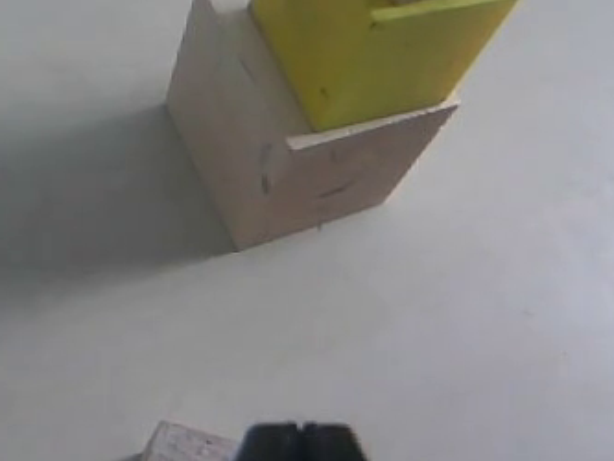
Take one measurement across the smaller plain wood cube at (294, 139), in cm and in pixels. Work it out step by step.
Physical size ≈ 10.8 cm
Edges: (176, 66), (386, 196)
Size in pixels = √((386 - 176)² + (196 - 66)²) = 247 px
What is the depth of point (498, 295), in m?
0.421
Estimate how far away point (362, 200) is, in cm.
40.3
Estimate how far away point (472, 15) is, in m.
0.300
